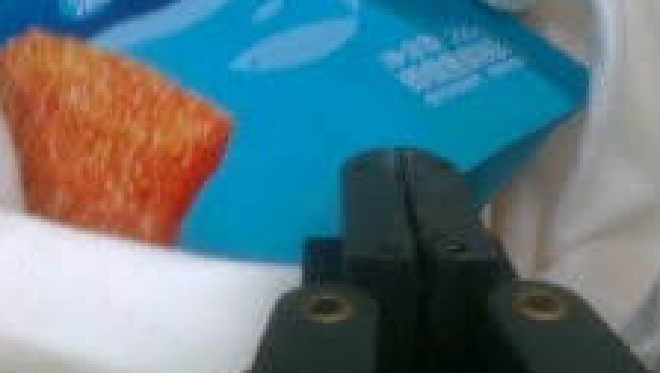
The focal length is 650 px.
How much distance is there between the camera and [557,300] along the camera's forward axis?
7.0 cm

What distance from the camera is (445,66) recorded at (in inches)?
5.52

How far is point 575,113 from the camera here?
5.02 inches

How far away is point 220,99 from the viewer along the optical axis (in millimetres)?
133

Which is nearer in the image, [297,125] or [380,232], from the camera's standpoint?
[380,232]

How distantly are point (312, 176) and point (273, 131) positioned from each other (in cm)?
1.4

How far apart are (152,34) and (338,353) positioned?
108 mm

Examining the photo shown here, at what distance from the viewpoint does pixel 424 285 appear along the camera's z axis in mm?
78

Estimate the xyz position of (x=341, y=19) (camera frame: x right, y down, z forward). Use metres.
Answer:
(0.003, -0.039, 0.150)

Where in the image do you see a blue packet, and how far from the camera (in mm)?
(330,81), 136 mm

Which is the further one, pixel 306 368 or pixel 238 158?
pixel 238 158

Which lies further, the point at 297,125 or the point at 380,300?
the point at 297,125

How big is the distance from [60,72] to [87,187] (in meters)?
0.033

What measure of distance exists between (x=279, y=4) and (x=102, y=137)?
53 mm

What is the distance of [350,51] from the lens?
0.142m

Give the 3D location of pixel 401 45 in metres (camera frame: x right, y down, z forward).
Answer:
(0.016, -0.032, 0.144)

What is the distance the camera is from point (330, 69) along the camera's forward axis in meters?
0.138

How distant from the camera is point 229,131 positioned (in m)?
0.128
